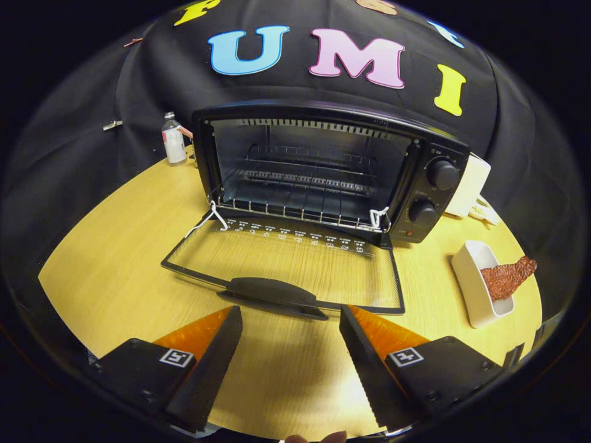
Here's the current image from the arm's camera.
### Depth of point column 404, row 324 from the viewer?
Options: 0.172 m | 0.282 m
0.172 m

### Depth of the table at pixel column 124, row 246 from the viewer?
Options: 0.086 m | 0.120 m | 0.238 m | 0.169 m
0.238 m

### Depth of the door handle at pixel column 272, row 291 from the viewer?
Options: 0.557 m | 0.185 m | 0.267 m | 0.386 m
0.185 m

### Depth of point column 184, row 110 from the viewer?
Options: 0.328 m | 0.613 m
0.613 m

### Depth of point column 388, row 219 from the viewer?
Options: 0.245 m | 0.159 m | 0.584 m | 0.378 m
0.245 m

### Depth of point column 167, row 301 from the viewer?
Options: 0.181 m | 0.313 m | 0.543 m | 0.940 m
0.181 m

